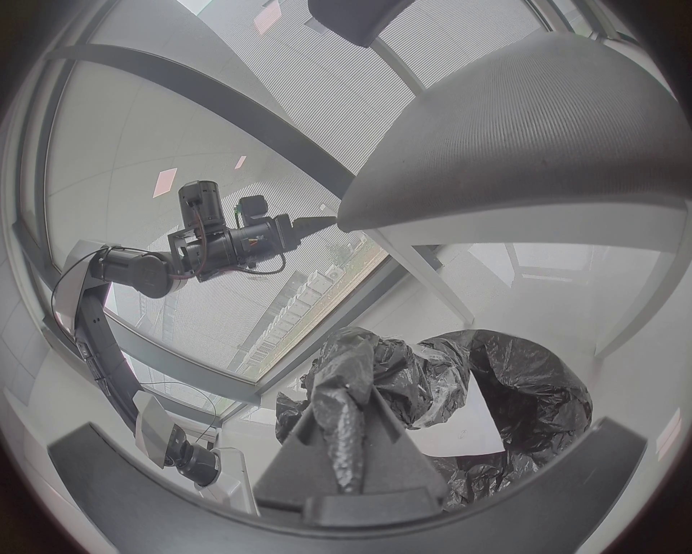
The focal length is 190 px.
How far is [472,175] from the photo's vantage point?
0.274 feet

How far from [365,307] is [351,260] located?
0.200 meters

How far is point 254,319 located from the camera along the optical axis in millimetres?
904

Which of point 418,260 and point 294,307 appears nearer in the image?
point 418,260

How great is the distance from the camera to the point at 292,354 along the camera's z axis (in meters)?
0.940

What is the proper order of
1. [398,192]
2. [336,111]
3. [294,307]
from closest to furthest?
1. [398,192]
2. [336,111]
3. [294,307]

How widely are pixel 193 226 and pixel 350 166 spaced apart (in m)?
0.500

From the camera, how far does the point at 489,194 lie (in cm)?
7.9

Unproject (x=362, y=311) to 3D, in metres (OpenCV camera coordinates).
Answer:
(0.077, 0.140, 0.770)

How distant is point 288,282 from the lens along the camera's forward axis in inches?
30.33

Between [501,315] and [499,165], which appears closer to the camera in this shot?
[499,165]

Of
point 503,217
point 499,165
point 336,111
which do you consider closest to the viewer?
point 499,165

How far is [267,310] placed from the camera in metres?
0.877

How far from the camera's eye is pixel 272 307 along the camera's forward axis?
870 millimetres

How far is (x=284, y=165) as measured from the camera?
0.539 meters

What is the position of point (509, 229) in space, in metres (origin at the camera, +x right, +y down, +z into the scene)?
(0.113, -0.033, 0.098)

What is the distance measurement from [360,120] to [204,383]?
1.600 metres

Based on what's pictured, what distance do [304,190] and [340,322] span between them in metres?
0.550

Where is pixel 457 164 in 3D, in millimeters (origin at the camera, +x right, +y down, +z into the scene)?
(69, -70, 92)

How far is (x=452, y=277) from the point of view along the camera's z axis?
0.524m

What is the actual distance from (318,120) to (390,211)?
51.2 centimetres

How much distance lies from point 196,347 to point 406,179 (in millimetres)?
1373

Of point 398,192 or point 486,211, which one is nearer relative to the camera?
point 486,211
